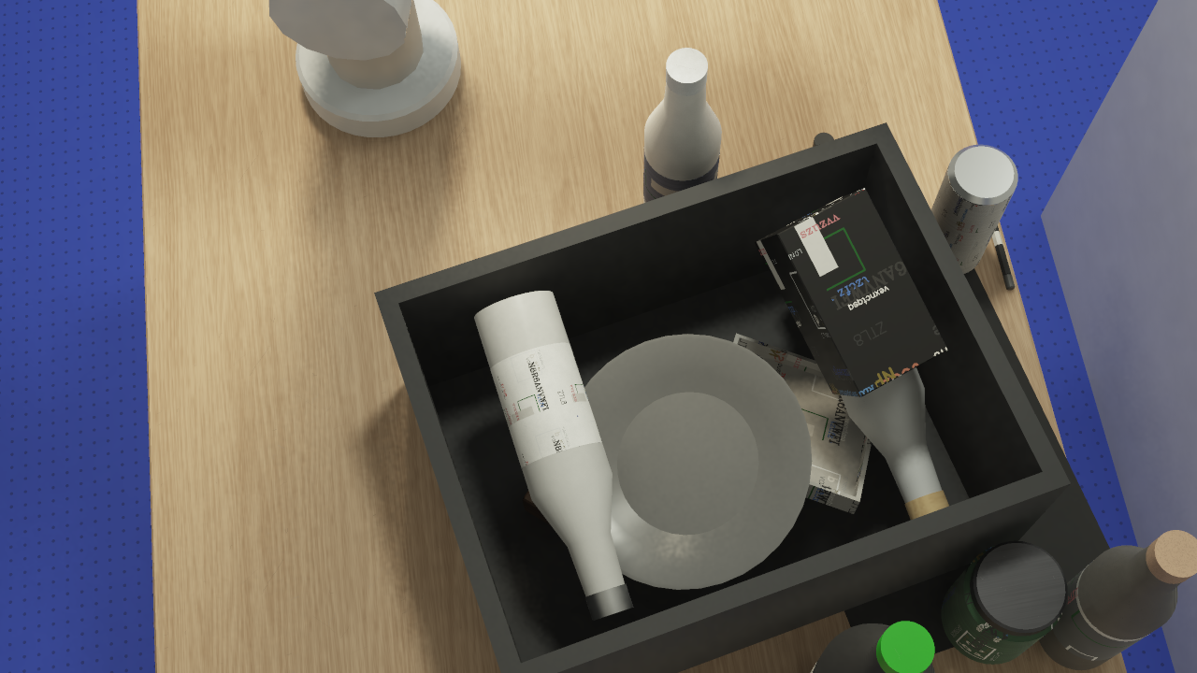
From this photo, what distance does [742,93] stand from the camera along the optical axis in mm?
1321

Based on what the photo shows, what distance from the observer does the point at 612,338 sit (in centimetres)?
122.6

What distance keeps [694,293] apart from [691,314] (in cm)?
1.8

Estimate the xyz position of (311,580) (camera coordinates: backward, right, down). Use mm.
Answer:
(-1157, -224, 191)

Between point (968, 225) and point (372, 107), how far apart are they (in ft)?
1.681

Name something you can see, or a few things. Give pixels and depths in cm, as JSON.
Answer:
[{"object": "bottle", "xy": [681, 130], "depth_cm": 111.0}]

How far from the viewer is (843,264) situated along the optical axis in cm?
101.2

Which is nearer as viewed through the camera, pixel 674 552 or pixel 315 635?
pixel 674 552

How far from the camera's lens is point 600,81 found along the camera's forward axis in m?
1.329

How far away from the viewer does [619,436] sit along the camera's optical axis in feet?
3.590

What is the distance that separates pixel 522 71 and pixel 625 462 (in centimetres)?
42.1

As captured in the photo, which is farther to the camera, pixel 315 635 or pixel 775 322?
pixel 775 322

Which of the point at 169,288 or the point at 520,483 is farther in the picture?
the point at 169,288

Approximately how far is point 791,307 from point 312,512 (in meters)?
0.414

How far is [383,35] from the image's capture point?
3.868 feet

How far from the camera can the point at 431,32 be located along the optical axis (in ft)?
4.303

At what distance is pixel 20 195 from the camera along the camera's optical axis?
223.8 centimetres

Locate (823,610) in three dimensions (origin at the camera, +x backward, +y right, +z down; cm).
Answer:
(-110.3, 16.7, 20.4)
